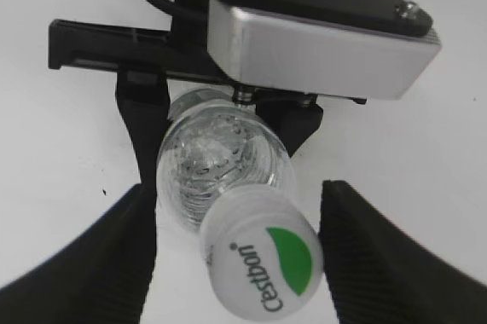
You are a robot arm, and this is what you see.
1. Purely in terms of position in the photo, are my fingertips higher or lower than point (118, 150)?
Lower.
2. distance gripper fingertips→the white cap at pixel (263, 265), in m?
0.019 metres.
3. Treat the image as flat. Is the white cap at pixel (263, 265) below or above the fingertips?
Below.
